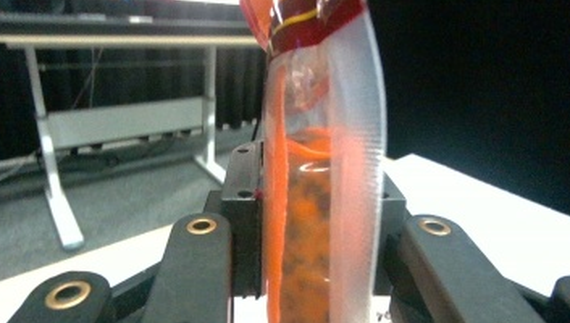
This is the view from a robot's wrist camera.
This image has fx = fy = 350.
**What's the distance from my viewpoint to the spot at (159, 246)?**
0.37 m.

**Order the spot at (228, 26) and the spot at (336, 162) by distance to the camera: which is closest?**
The spot at (336, 162).

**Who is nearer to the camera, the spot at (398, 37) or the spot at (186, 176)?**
The spot at (398, 37).

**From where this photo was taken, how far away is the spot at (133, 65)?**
1.71 m.

